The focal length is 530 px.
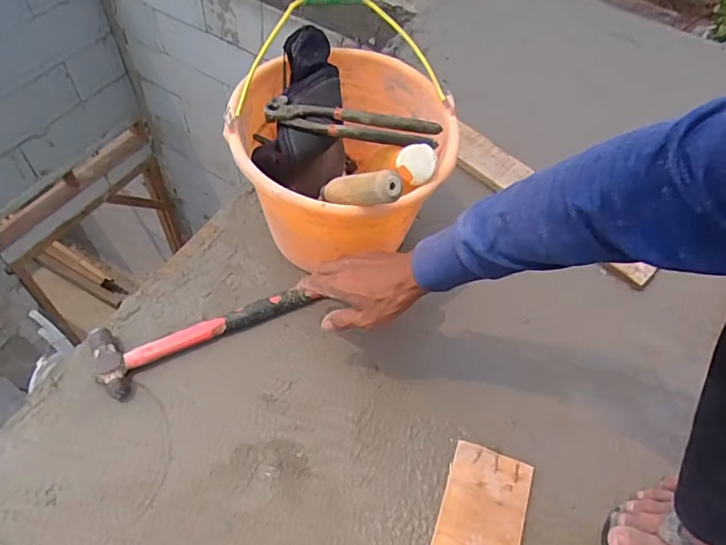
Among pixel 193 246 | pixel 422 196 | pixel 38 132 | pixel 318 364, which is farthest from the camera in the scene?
pixel 38 132

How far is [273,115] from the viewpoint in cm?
65.8

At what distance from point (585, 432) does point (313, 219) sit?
0.420 m

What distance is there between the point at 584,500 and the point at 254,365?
42.4 centimetres

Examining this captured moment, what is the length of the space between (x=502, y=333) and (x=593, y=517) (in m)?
0.261

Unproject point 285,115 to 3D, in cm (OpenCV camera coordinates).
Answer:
(-9.7, -19.5, 65.9)

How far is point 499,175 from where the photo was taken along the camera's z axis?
36.17 inches

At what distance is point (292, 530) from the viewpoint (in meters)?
0.585

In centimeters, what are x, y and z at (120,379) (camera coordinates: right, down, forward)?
(-29.5, 12.9, 64.3)

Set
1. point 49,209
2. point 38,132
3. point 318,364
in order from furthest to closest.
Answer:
point 49,209 → point 38,132 → point 318,364

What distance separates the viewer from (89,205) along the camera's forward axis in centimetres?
234.4

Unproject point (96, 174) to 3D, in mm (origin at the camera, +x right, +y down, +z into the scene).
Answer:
(-1168, -430, 2314)

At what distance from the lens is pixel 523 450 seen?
25.47 inches

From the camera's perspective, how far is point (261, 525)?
0.584m

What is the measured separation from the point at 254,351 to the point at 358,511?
0.238m

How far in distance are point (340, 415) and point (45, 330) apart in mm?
404

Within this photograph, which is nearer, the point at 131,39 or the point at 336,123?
the point at 336,123

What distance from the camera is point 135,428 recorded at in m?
0.634

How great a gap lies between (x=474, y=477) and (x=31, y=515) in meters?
0.491

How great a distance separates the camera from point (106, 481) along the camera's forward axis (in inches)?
23.46

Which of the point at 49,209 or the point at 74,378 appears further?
the point at 49,209

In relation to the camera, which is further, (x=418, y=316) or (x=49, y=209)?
(x=49, y=209)

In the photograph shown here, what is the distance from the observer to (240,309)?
0.710 metres
